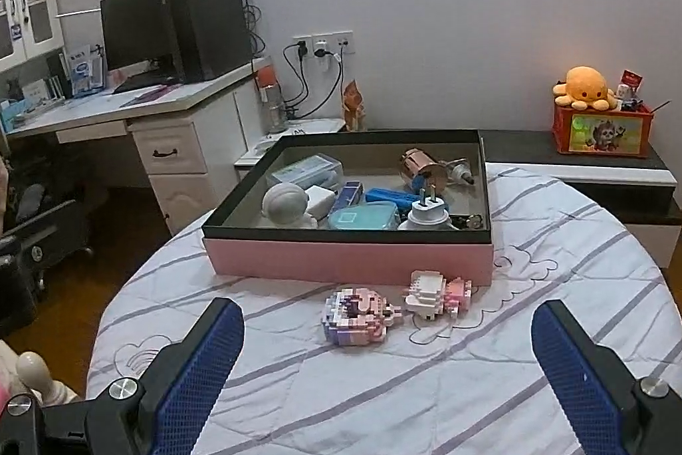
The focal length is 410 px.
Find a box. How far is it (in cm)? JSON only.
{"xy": [361, 257], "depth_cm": 36.3}
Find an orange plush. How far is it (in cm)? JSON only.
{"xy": [586, 89], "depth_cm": 114.2}
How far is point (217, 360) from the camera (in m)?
0.094
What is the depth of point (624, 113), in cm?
113.2
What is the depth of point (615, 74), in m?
1.276
